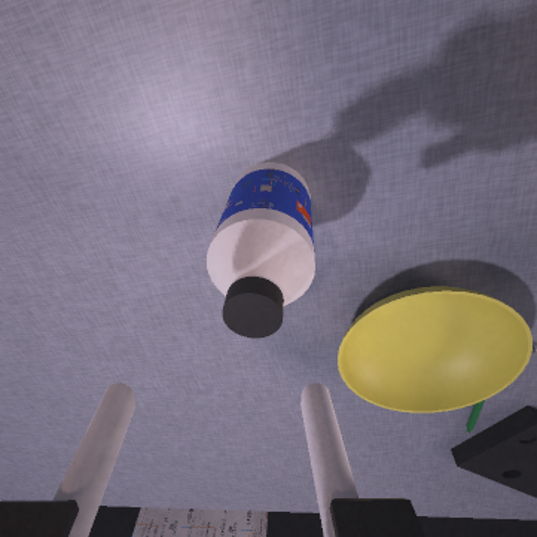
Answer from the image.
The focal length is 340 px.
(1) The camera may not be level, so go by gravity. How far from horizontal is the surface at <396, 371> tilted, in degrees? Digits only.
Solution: 33
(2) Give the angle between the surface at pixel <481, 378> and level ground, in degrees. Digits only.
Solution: 55
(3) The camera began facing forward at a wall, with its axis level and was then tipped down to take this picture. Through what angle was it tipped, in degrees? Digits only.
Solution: 54
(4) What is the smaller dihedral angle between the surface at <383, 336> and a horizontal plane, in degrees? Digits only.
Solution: 1
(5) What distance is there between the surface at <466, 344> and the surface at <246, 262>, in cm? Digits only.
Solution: 27.6
